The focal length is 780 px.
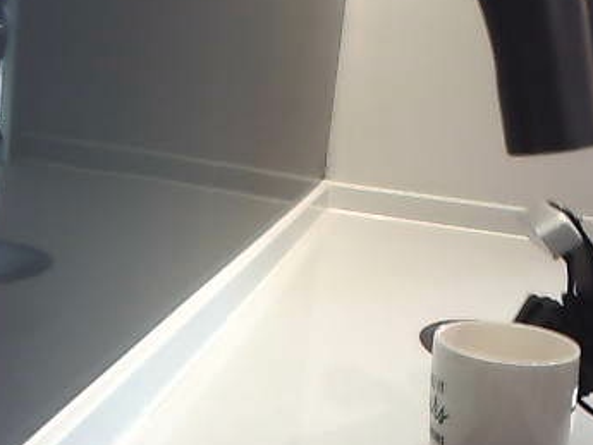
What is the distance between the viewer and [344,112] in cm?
136.1

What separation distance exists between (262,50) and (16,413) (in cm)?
51.9

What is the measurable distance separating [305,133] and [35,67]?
73.9cm

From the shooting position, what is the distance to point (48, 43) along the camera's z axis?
461 millimetres

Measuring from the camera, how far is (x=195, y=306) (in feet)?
2.48

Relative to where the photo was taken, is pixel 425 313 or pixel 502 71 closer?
pixel 502 71

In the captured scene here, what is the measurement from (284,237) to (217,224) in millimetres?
276

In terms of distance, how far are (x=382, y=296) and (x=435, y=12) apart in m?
0.55

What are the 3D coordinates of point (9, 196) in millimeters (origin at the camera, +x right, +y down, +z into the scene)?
(-160, -15, 451)

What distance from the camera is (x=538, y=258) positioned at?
122.8 centimetres

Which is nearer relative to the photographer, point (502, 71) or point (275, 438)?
point (502, 71)

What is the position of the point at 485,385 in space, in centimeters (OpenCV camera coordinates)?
(11.0, 9.5, 45.2)

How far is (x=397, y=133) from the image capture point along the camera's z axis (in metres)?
1.35

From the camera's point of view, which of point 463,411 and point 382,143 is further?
point 382,143

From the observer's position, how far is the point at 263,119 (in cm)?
94.2

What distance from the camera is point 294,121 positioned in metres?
1.10

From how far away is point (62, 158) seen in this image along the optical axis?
0.50 m

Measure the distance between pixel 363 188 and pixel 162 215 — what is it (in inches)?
29.56

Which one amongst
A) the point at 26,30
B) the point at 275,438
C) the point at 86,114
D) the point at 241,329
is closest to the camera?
the point at 26,30

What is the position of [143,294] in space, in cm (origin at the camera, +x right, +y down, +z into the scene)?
(-12.7, 6.0, 66.3)

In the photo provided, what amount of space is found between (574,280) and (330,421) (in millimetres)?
246

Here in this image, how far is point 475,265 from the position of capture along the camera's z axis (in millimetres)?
1160

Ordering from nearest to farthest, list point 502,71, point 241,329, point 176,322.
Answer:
point 502,71 < point 176,322 < point 241,329
